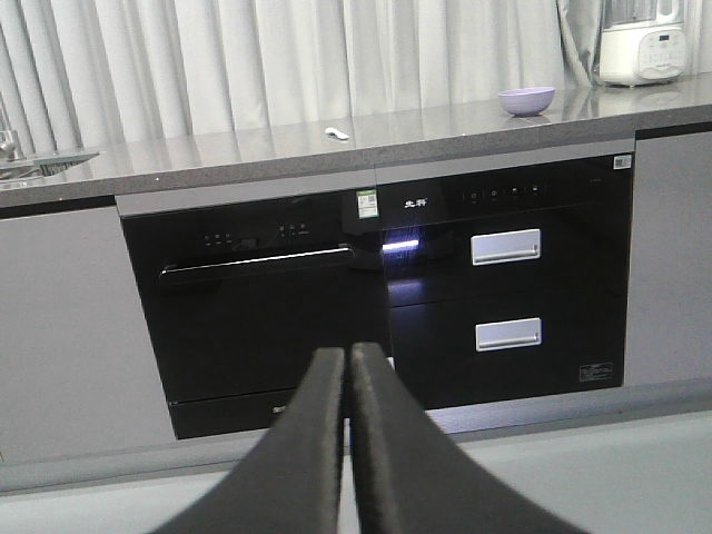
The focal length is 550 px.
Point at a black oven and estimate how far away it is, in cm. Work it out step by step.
Location: (505, 261)
Endpoints: (388, 297), (628, 269)
Span in pixels = √((628 - 388)² + (297 - 269)²) = 242 px
Real span ≈ 57.6 cm
Depth = focal length × real span / span in pixels = 550 × 57.6 / 242 = 130.9 cm
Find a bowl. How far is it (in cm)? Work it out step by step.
Location: (530, 100)
Endpoints: (502, 104), (551, 99)
Span in pixels = √((551 - 502)² + (104 - 99)²) = 49 px
Real span ≈ 12.0 cm
Depth = focal length × real span / span in pixels = 550 × 12.0 / 49 = 134.7 cm
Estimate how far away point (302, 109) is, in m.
1.816
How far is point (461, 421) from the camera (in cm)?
146.3
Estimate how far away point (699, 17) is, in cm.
171.1
